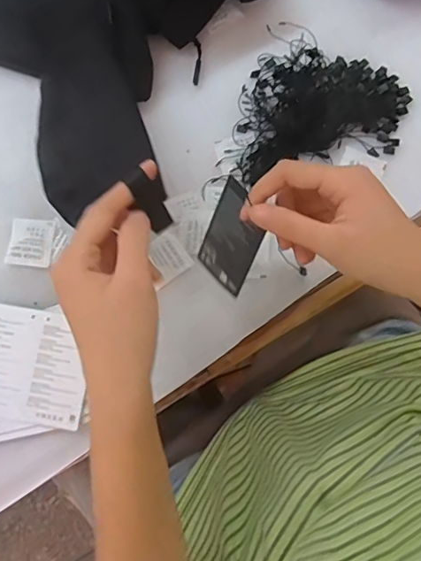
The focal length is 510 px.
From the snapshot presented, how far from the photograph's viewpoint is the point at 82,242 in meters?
0.303

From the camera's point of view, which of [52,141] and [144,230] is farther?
[52,141]

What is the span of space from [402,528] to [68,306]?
0.742ft

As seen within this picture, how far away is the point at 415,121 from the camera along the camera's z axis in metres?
0.466

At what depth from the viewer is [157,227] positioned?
335mm

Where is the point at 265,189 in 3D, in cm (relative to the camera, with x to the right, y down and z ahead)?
(3.7, -6.1, 33.1)

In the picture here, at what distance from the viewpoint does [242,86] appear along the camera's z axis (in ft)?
1.541

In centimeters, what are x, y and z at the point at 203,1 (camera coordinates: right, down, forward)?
(-0.6, -25.4, 43.7)

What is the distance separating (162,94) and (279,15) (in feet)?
0.468

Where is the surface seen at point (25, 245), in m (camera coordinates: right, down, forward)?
(-0.164, -0.032, 0.447)

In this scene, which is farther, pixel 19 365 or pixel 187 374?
pixel 187 374

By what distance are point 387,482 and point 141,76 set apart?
1.234 feet

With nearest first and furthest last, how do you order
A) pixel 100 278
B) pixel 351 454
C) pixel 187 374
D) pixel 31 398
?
pixel 100 278
pixel 351 454
pixel 31 398
pixel 187 374

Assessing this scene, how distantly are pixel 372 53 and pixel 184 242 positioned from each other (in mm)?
261

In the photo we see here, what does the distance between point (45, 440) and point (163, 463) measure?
0.151 meters

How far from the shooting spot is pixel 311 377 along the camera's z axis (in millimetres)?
490

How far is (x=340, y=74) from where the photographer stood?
470mm

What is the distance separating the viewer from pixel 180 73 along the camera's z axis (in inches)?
18.56

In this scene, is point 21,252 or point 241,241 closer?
point 241,241

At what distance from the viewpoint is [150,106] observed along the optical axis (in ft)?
1.544

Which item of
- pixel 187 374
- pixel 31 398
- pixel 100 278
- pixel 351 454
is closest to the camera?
pixel 100 278

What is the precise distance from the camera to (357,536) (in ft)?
1.002

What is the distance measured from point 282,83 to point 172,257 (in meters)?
0.189
